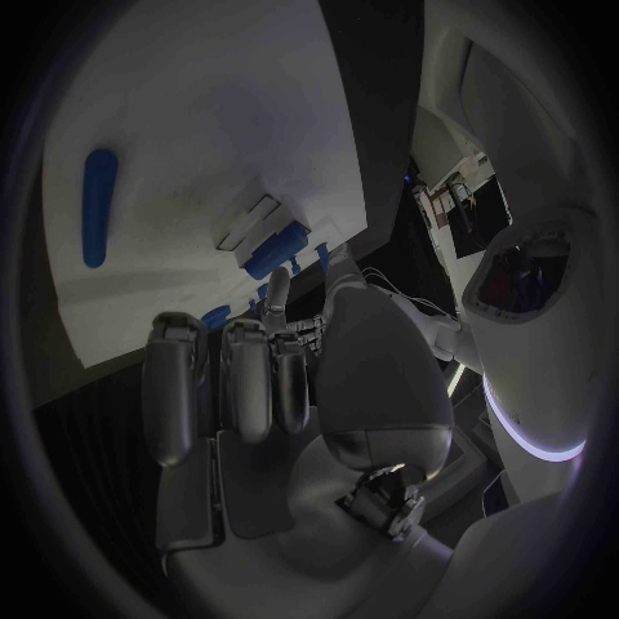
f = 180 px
Prompt: camera to the surface at (255, 250) distance pls
No need to be exact. Reply in plain English.
Response: The surface at (255, 250) appears at a camera distance of 15 centimetres.

Prompt: Compute the depth of the surface at (279, 183) in camera coordinates. No need to be exact. Reply in plain English.
Response: The depth at the surface at (279, 183) is 11 centimetres.

Prompt: distance from the surface at (279, 183) to the surface at (342, 231)? No need to be exact. Reply in plain English.
Response: The direct distance between the surface at (279, 183) and the surface at (342, 231) works out to 18 centimetres.

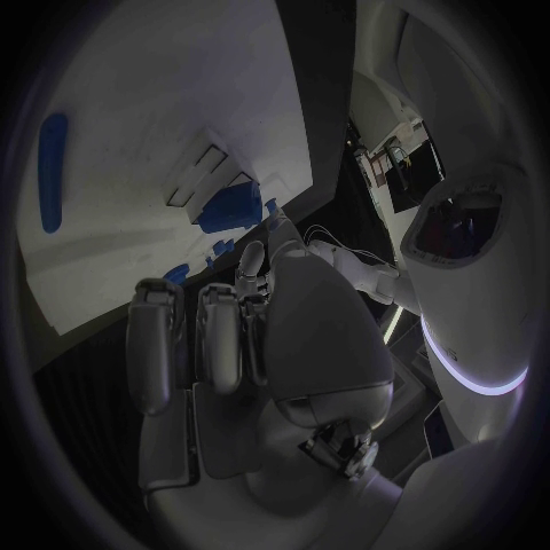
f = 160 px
Prompt: camera to the surface at (179, 224) distance pls
No need to be exact. Reply in plain English.
Response: The surface at (179, 224) appears at a camera distance of 15 centimetres.

Prompt: Compute the depth of the surface at (372, 125) in camera coordinates. No need to be exact. Reply in plain English.
Response: The depth at the surface at (372, 125) is 82 centimetres.

Prompt: distance from the surface at (297, 110) to the surface at (139, 253)? No need to be exact. Reply in plain English.
Response: The direct distance between the surface at (297, 110) and the surface at (139, 253) works out to 19 centimetres.

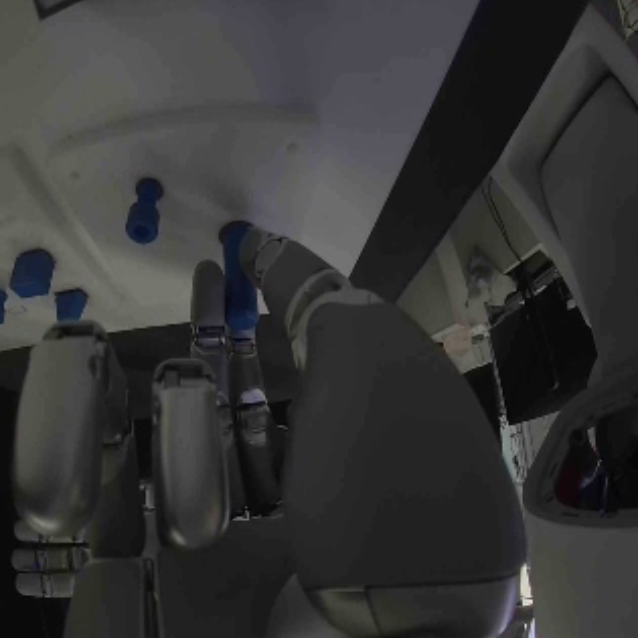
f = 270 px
Prompt: camera to the surface at (128, 323) distance pls
No need to be exact. Reply in plain English.
Response: The surface at (128, 323) appears at a camera distance of 19 centimetres.

Prompt: Compute the depth of the surface at (112, 250) in camera coordinates. No need to be exact. Reply in plain English.
Response: The depth at the surface at (112, 250) is 12 centimetres.

Prompt: distance from the surface at (515, 154) to the surface at (359, 242)? No need to be exact. Reply in plain English.
Response: The direct distance between the surface at (515, 154) and the surface at (359, 242) works out to 22 centimetres.

